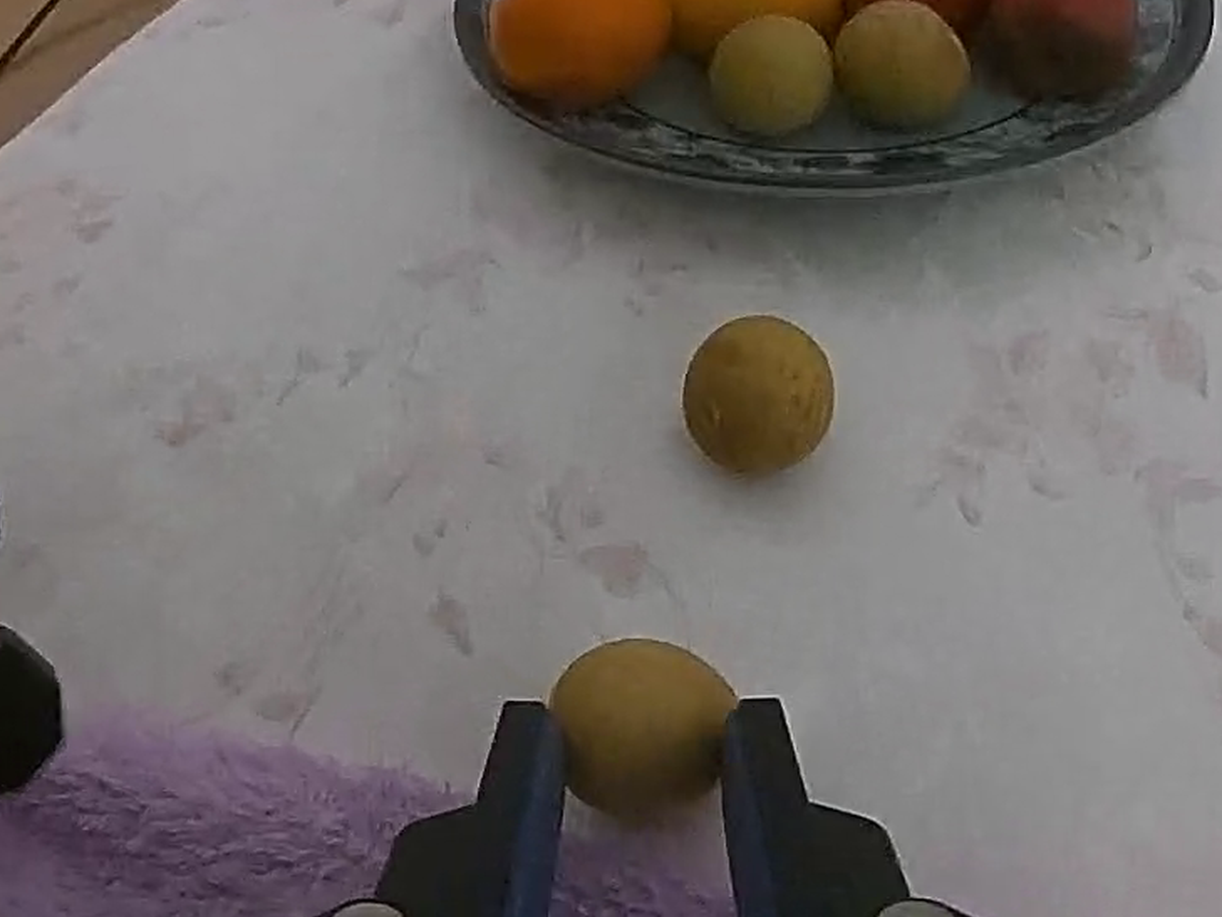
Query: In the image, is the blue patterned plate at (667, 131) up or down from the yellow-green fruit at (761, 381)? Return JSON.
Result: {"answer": "up"}
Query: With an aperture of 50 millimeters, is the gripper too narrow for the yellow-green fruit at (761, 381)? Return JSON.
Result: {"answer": false}
